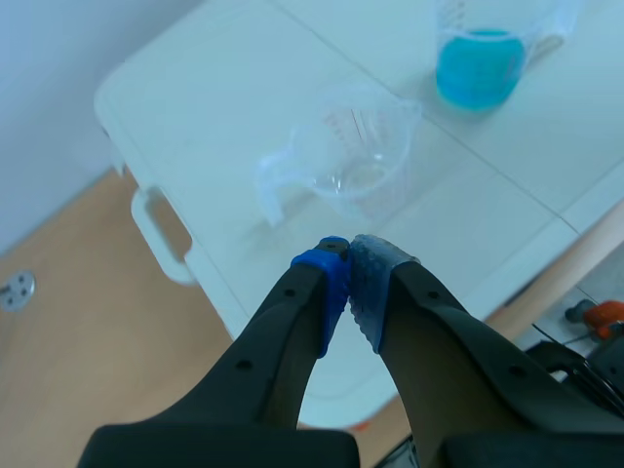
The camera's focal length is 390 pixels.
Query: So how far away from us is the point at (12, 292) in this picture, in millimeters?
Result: It's 718 millimeters away.
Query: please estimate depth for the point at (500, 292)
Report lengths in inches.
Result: 12.0 inches, roughly.
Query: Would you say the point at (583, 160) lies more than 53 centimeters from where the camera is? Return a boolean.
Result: False
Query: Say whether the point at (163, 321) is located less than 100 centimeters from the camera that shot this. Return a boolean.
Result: True
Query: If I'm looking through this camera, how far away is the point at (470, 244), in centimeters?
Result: 31.8 centimeters.
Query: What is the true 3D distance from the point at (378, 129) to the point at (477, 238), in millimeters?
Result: It comes to 146 millimeters.
